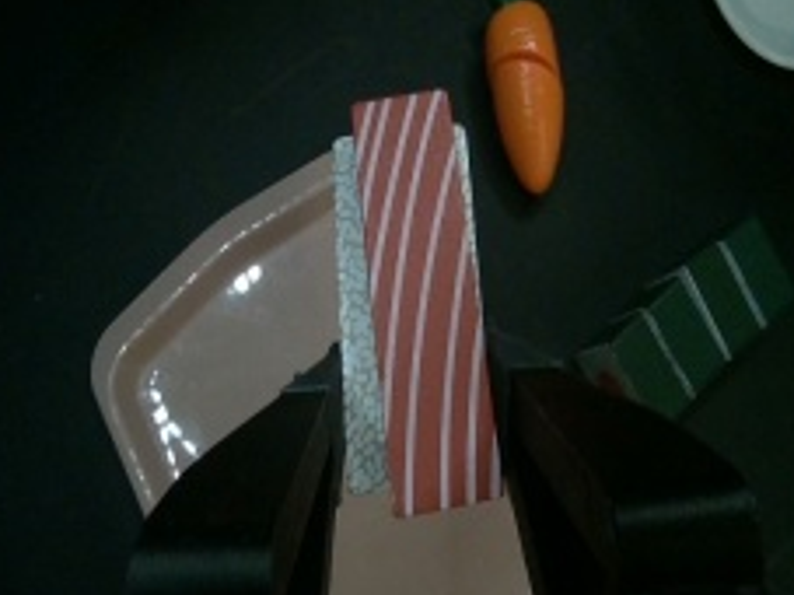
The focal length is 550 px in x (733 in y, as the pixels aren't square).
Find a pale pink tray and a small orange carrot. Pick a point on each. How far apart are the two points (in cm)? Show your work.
Pale pink tray: at (197, 351), depth ≈ 27.2 cm
Small orange carrot: at (522, 92), depth ≈ 27.6 cm
Offset across the image ≈ 18.9 cm
Depth offset = 27.6 − 27.2 = 0.4 cm
Distance = √(offset across the image² + depth offset²) = √(18.9² + 0.4²) = 18.9 cm
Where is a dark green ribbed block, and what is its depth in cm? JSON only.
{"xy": [690, 323], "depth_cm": 25.4}
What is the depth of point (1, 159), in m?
0.288
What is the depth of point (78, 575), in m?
0.257
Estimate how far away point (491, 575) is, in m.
0.266
